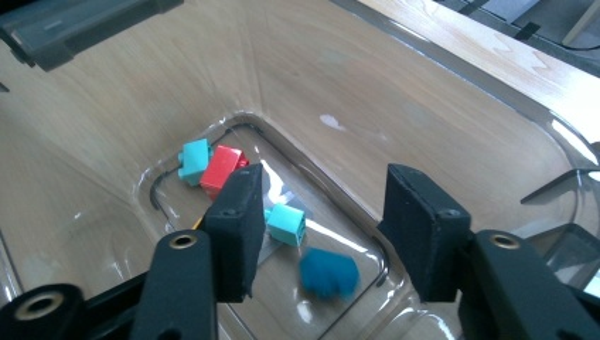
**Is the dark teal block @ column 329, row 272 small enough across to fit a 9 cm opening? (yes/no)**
Yes

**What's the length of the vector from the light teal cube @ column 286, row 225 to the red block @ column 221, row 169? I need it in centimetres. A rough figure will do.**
That's roughly 6 cm.

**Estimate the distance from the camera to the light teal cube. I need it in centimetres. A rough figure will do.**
Depth: 18 cm.

